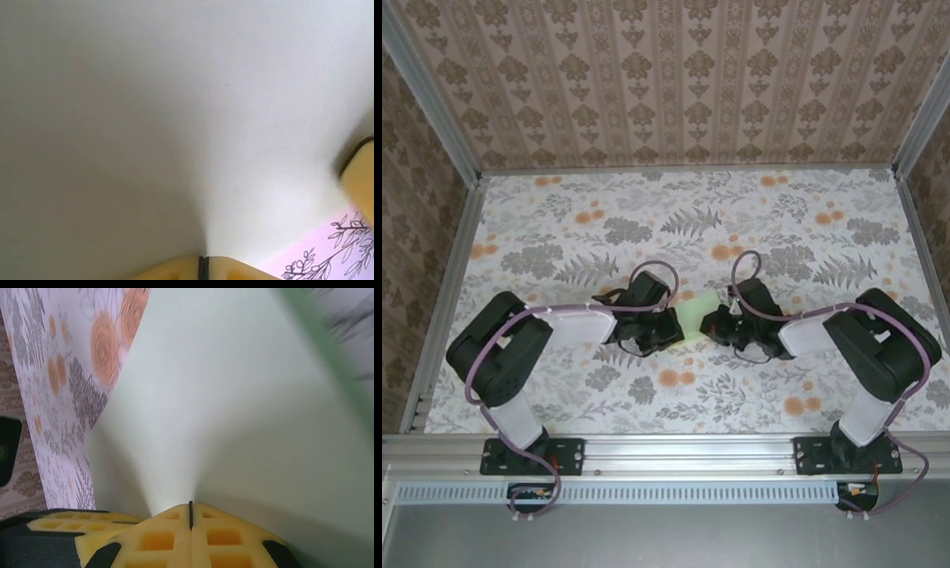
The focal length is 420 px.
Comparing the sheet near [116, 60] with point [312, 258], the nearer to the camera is the sheet near [116, 60].
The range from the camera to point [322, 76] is 3.7 in.
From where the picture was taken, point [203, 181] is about 3.4 in away.
